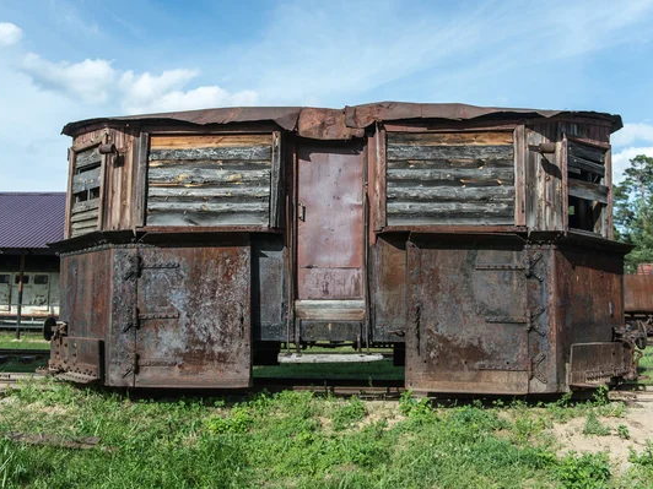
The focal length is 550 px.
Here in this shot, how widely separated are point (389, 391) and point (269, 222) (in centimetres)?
268

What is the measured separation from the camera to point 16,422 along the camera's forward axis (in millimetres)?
6185

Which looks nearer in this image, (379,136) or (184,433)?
(184,433)

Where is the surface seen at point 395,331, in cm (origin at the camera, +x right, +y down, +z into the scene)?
(86, 109, 693)

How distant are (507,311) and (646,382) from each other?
13.4 feet

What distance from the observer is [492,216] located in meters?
6.94

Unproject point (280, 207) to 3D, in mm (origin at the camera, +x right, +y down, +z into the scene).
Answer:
(-588, -470, 7056)

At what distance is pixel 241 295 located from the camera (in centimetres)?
679

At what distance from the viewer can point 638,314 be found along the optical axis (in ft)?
71.6

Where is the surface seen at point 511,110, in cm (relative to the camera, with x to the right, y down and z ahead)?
(230, -167, 695)

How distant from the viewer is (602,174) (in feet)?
24.5

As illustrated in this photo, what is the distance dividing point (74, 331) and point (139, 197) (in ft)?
7.32

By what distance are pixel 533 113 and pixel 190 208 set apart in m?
4.47

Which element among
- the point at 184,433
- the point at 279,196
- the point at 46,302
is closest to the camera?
the point at 184,433

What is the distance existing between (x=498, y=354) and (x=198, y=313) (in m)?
3.68

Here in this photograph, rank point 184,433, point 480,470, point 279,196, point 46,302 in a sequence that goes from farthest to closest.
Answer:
point 46,302, point 279,196, point 184,433, point 480,470

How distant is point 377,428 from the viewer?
5883mm

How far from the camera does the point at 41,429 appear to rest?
5.77m

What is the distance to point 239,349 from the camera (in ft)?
22.1

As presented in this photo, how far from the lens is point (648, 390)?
7.98 meters

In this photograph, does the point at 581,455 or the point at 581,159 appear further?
the point at 581,159

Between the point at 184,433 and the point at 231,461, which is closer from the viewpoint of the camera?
the point at 231,461

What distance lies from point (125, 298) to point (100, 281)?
0.58m
